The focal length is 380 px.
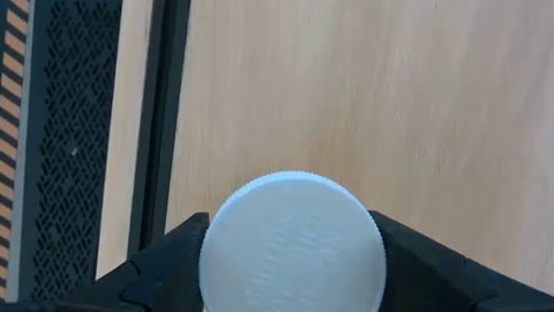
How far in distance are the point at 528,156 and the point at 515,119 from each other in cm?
1.5

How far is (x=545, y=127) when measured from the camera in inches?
5.82

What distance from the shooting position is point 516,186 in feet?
0.489

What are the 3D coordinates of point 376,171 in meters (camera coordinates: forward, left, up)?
(0.152, -0.039, -0.006)

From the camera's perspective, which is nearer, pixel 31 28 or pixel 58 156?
pixel 58 156

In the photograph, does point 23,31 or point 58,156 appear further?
point 23,31

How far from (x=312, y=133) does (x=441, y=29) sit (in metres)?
0.063

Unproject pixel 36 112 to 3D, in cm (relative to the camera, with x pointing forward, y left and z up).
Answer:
(48.9, 33.1, 6.0)

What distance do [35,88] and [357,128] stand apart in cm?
50.2

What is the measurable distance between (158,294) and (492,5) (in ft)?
0.508

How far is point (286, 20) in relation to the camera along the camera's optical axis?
15.2cm

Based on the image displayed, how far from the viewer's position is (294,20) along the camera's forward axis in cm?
15.2

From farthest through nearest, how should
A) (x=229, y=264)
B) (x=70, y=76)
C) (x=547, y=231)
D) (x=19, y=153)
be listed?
(x=19, y=153) > (x=70, y=76) > (x=547, y=231) > (x=229, y=264)

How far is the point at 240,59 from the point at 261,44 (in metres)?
0.010

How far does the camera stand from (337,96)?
0.152 m

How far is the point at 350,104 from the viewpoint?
0.152 metres

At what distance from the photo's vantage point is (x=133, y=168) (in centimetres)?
16.8

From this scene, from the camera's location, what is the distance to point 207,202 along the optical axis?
15.6 centimetres

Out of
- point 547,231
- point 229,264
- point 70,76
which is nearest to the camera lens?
point 229,264

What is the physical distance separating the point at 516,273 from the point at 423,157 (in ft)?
0.189

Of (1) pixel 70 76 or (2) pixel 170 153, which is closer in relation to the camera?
(2) pixel 170 153

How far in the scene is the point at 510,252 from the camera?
0.150 metres

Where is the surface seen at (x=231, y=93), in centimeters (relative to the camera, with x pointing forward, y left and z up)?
(15.4, 1.9, 2.6)
